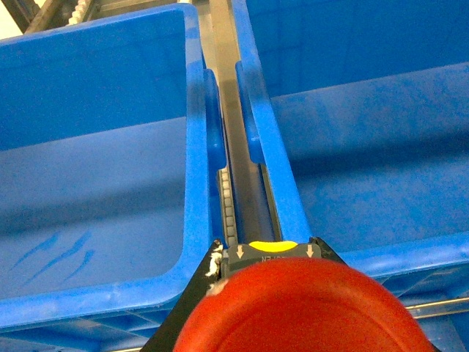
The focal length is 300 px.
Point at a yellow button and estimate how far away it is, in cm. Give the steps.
Pixel: (283, 246)
Edges: (251, 246), (294, 246)
Apparent span = 294 - 251 = 43 px
Physical span ~ 1.3 cm
Depth = focal length * physical span / apparent span = 300 * 1.3 / 43 = 9.1 cm
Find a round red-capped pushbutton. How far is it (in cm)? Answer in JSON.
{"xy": [298, 304], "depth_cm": 6.1}
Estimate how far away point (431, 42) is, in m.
0.400
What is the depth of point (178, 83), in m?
0.396
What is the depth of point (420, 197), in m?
0.333
